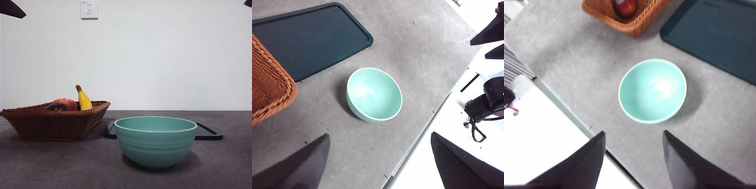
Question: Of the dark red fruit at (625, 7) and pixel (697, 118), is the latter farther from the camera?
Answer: No.

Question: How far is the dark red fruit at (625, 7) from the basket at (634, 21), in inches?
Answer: 3.1

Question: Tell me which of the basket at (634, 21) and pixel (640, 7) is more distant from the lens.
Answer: pixel (640, 7)

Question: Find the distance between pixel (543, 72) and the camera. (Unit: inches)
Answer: 19.2

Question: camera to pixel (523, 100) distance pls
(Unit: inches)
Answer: 18.5

